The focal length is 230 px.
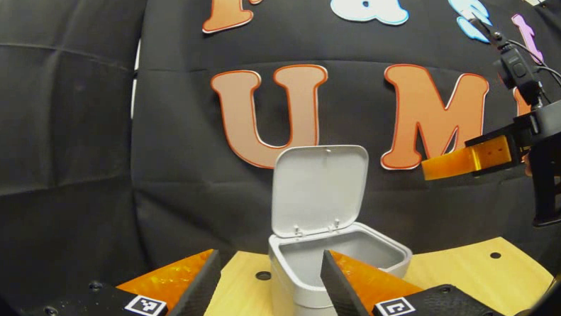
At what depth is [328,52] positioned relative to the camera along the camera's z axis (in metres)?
0.59

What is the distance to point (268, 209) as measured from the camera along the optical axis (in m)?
0.77

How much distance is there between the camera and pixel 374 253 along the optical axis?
1.493 ft

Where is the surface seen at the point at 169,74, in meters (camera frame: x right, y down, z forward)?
(-0.391, -0.328, 0.679)

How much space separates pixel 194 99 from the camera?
0.71 meters

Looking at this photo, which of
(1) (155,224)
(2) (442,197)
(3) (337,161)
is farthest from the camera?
(1) (155,224)

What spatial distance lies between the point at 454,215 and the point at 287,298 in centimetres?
68.1

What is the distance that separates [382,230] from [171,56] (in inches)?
40.15

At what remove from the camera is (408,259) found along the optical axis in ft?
1.08

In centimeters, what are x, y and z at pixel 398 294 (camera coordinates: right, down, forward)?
(5.7, 7.4, 7.8)

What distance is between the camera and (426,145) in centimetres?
57.4

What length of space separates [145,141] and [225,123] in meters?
0.30

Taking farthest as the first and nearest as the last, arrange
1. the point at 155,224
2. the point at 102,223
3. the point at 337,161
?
the point at 155,224
the point at 102,223
the point at 337,161

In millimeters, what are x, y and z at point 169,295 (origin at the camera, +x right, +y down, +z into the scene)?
(-51, 76, 80)

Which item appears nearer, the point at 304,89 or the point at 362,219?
the point at 304,89

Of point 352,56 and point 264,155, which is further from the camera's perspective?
point 264,155

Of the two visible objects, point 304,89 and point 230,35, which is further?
point 230,35

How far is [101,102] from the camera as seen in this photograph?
20.66 inches

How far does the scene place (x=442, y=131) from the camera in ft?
1.80

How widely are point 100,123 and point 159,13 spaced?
0.54 m

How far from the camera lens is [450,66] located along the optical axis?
0.50 m

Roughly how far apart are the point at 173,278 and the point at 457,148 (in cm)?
76.5

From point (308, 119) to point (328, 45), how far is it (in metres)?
0.26
